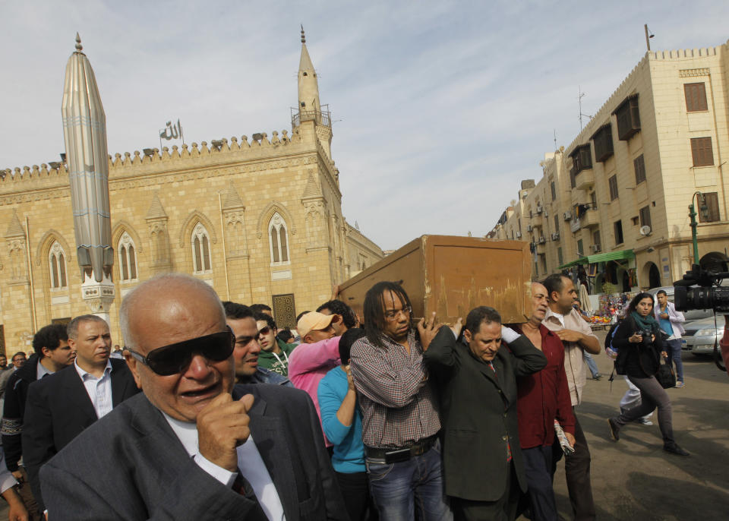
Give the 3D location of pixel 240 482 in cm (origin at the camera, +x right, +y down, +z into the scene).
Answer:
(-35, 62, 129)

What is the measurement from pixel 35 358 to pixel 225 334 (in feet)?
13.3

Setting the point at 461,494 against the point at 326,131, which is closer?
the point at 461,494

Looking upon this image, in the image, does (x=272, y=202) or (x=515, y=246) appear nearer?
(x=515, y=246)

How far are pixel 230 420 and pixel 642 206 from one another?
28005 mm

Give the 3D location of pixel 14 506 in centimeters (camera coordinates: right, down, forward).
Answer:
(-289, 203, 383)

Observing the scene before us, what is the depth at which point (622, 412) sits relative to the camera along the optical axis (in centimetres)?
590

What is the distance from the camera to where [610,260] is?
27266 millimetres

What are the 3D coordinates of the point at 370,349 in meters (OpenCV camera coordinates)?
(0.04, 0.56, 2.93)

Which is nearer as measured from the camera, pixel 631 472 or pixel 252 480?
pixel 252 480

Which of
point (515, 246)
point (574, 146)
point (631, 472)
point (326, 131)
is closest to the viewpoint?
point (515, 246)

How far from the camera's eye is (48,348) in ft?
14.1

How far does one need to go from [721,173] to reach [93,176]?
26668 millimetres

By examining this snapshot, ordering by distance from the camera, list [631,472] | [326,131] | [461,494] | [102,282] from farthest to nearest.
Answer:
1. [326,131]
2. [102,282]
3. [631,472]
4. [461,494]

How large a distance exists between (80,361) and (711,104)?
1114 inches

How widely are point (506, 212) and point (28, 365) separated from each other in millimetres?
67488

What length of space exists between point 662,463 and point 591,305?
20678 millimetres

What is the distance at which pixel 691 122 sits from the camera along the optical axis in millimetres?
22500

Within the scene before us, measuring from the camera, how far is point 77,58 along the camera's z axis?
13.6 metres

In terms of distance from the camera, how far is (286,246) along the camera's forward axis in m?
22.0

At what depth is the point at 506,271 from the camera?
3691 mm

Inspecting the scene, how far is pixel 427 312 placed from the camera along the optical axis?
3289mm

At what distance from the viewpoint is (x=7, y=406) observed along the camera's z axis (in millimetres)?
3783
